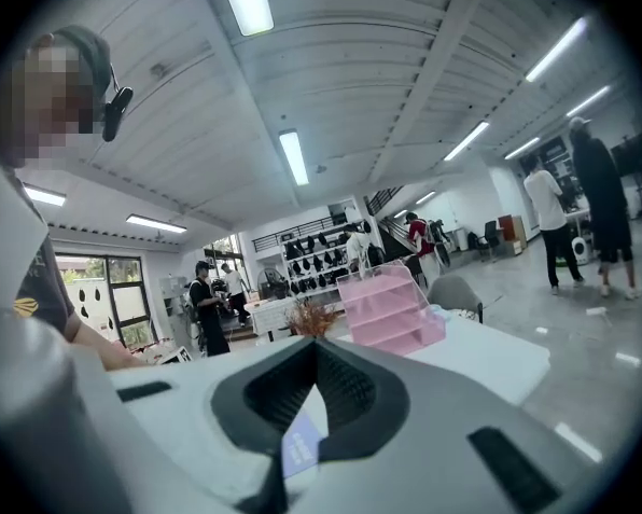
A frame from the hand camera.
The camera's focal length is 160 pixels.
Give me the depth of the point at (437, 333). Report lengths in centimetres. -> 43.8 cm
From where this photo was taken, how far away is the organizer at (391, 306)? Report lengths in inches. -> 17.9 in
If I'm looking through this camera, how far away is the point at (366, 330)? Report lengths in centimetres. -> 45.9 cm
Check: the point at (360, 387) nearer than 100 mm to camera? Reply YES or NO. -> YES
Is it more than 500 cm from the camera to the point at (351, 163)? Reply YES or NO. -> NO
